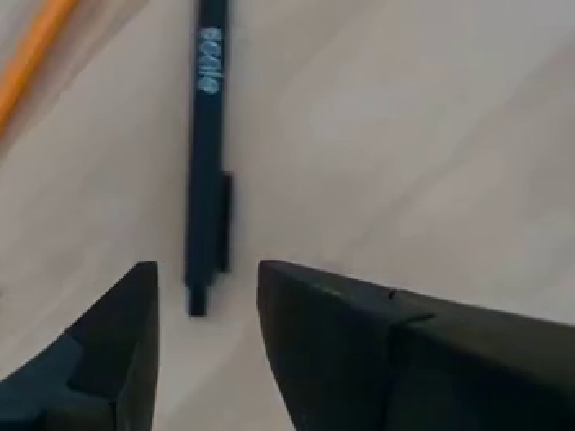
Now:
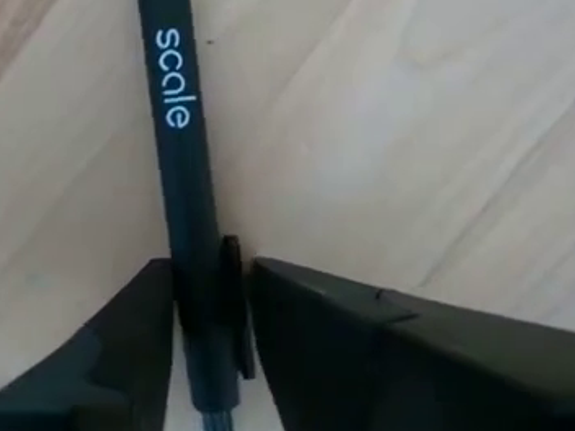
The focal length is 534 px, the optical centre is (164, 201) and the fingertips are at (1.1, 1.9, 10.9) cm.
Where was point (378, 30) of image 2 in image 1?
[355, 46]
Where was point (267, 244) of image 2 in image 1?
[259, 187]
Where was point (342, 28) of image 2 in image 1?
[330, 43]
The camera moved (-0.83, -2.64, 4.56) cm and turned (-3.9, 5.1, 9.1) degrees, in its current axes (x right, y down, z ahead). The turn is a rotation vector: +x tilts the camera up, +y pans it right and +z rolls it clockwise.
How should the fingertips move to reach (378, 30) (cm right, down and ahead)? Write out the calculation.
In image 1: (355, 46)
Lens distortion: small
Without the rotation = (355, 46) rotated by (3.9, -5.1, -9.1) degrees = (278, -14)
Shift in x = 278 - 378 = -100 px
Pixels from centre = 278 - 164 = 114 px
Depth = (focal length · move right - pixels from centre · move ahead) / shift = (534 · (-0.83) - 114 · 4.56) / (-100) = (-443.22 - 519.84) / (-100) = -963.06 / (-100) = 9.6 cm
Right of the camera = (x - centre x) · depth / focal length = (378 - 164) · 9.6 / 534 = 3.8 cm
Down from the camera = (y - centre y) · depth / focal length = (30 - 201) · 9.6 / 534 = -3.1 cm
Offset = (right, down, depth) - fingertips = (3.8, -3.1, 9.6) - (1.1, 1.9, 10.9) = (2.7, -5.0, -1.3) cm
Between the fingers? no
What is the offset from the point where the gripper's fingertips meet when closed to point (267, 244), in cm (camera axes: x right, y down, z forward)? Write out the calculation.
In image 1: (259, 187)
Lens distortion: small
Without the rotation = (259, 187) rotated by (3.9, -5.1, -9.1) degrees = (205, 140)
Shift in y = 140 - 244 = -104 px
Pixels from centre = 140 - 201 = -61 px
Depth = (focal length · move down - pixels from centre · move ahead) / shift = (534 · (-2.64) - (-61) · 4.56) / (-104) = (-1409.76 - (-278.16)) / (-104) = -1131.6 / (-104) = 10.9 cm
Right of the camera = (x - centre x) · depth / focal length = (267 - 164) · 10.9 / 534 = 2.1 cm
Down from the camera = (y - centre y) · depth / focal length = (244 - 201) · 10.9 / 534 = 0.9 cm
Offset = (right, down, depth) - fingertips = (2.1, 0.9, 10.9) - (1.1, 1.9, 10.9) = (1.0, -1.0, 0.0) cm
Between the fingers? yes
